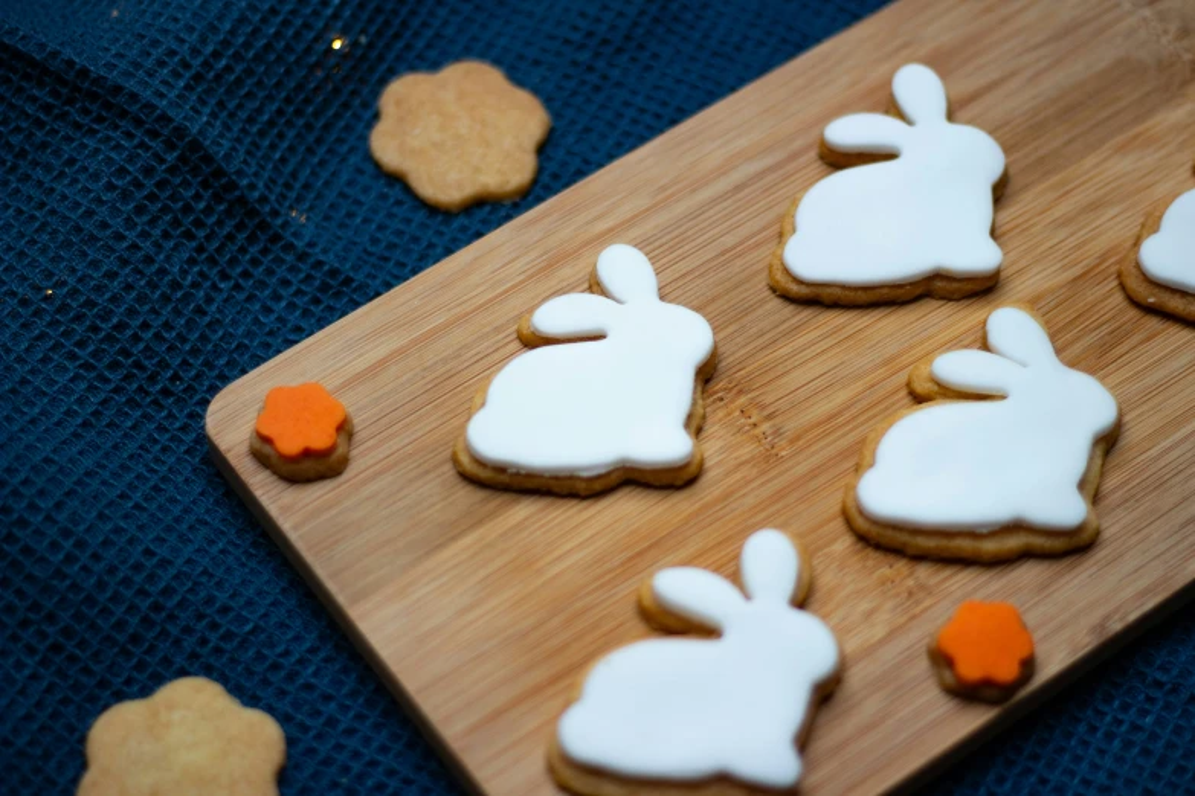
Of the two, the orange flower candy at x=301, y=421 and the flower-shaped cookie at x=460, y=134, the farther is the flower-shaped cookie.
From the lens, point x=963, y=90 is about five hundred twenty-six millimetres away.
The 3D distance between the bunny-shaped cookie at x=705, y=682 and the cookie on board at x=988, y=453 comes to eighty-eight millimetres.
The distance between the lens and point x=675, y=420 is four hundred sixty-seven millimetres.
A straight line from the flower-shaped cookie at x=460, y=134 to the orange flower candy at x=301, y=421 would be one hundred eleven millimetres long.
Going straight from point x=963, y=90 to point x=675, y=420 covers one hundred thirty-one millimetres.
